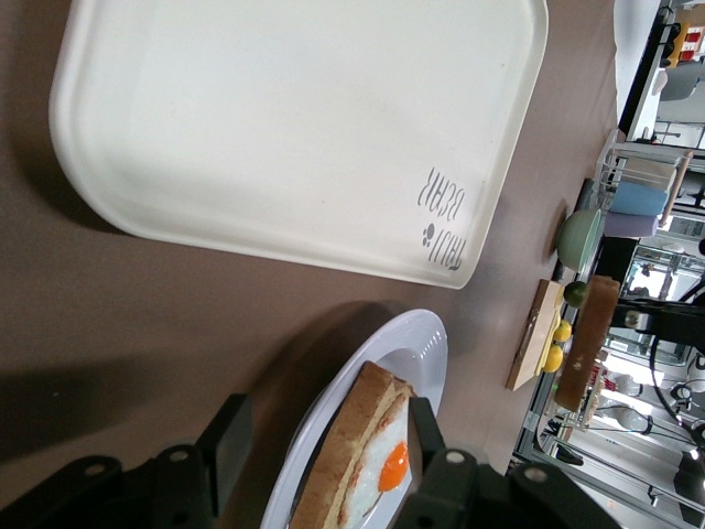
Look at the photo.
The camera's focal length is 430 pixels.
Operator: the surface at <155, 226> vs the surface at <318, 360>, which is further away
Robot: The surface at <318, 360> is farther.
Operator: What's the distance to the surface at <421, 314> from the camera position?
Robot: Close to 281 millimeters.
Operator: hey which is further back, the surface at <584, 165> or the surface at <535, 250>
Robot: I'd go with the surface at <584, 165>.
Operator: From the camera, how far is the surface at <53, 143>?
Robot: I'd estimate 114 millimeters.
